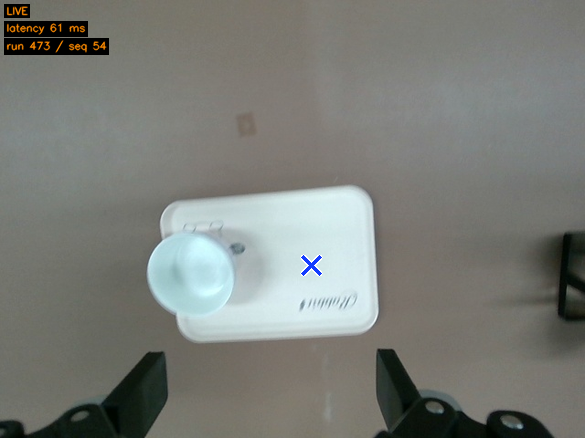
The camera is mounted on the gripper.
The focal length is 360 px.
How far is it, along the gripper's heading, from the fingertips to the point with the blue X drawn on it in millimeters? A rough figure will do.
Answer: Approximately 354 millimetres.
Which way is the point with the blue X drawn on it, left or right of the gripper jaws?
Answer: Right.
